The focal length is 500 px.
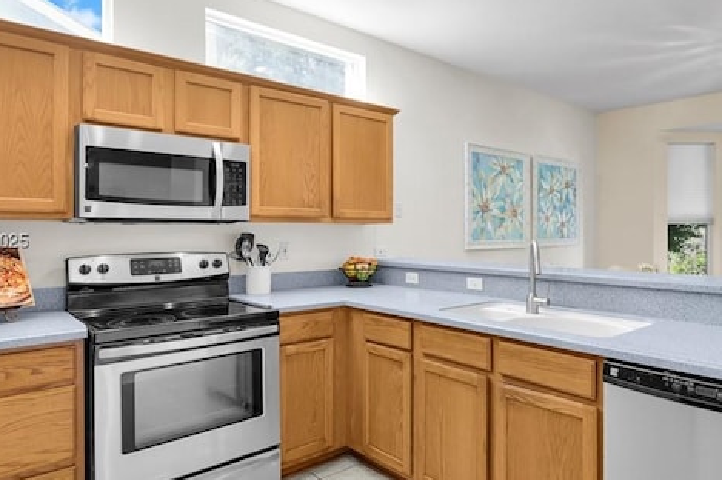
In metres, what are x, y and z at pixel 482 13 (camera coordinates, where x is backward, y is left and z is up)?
(-3.30, -0.82, 1.51)

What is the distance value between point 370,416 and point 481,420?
776mm

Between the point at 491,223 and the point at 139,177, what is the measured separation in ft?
10.5

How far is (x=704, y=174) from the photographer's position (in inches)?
210

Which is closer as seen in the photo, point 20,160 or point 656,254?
point 20,160

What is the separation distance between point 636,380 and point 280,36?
9.65ft

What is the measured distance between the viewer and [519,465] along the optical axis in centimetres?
187

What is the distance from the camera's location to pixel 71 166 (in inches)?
90.1

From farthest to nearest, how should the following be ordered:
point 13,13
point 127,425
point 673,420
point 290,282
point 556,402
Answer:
point 290,282 > point 13,13 > point 127,425 > point 556,402 > point 673,420

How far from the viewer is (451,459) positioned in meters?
2.16

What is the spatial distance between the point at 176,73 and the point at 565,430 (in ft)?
7.80

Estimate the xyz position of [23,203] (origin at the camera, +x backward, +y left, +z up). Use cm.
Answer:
(-219, 138, 15)

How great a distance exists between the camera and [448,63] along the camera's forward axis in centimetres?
429

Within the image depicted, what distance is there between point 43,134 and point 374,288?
6.32 ft

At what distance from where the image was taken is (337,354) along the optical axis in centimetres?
274

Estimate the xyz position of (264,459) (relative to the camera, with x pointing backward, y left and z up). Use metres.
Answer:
(-2.38, 0.45, -1.03)

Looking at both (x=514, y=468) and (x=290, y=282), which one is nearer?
(x=514, y=468)

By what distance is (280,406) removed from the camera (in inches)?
99.7

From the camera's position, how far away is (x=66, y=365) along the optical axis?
1974 mm

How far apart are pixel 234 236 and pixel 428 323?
4.60 ft

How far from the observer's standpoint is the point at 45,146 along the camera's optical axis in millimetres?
2234

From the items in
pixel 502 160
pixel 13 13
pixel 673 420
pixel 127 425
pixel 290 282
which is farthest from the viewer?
pixel 502 160

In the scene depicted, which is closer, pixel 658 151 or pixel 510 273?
pixel 510 273
